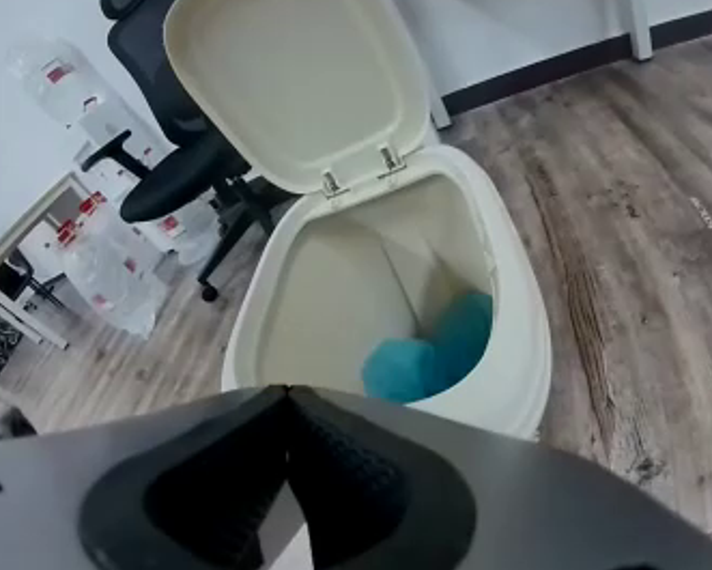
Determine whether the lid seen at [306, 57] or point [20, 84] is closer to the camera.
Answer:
The lid seen at [306, 57].
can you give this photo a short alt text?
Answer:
gripper over an open white bin with blue items inside
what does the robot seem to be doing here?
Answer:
probably putting blue items into a bin
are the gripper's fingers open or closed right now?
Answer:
closed, tips touching
